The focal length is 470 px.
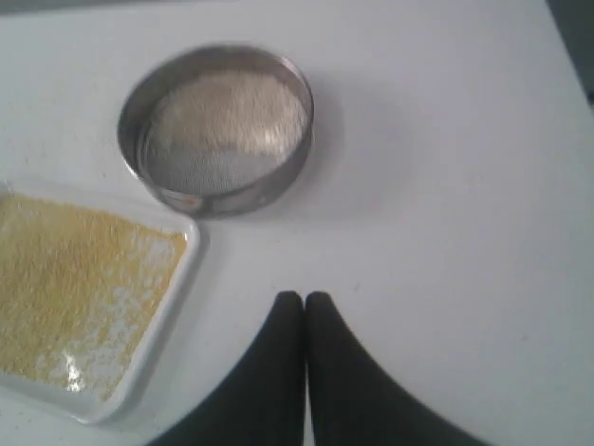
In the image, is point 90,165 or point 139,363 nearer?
point 139,363

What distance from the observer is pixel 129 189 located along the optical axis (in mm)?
513

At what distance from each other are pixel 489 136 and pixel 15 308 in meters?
0.511

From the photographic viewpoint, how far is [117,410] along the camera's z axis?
0.398 metres

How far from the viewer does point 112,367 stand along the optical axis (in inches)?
16.39

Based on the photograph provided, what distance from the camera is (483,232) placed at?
1.488 feet

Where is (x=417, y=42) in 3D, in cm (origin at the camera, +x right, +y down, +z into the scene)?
(15.4, -23.2, 59.6)

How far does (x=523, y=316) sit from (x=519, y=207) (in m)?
0.112

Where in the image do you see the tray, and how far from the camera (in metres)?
(87, 310), 0.445 metres

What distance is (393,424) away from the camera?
67 mm

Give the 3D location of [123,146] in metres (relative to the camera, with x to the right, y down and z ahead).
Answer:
(-0.184, -0.082, 0.497)

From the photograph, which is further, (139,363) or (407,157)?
(407,157)

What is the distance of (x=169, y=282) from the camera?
0.452 metres

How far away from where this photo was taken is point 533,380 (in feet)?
1.262

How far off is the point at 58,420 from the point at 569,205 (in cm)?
50.2

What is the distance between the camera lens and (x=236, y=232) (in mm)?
475

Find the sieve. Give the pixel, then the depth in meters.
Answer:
(217, 128), 0.534 meters

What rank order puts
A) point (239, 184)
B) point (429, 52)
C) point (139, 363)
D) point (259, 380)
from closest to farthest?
point (259, 380)
point (139, 363)
point (239, 184)
point (429, 52)

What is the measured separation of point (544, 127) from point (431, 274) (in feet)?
0.732
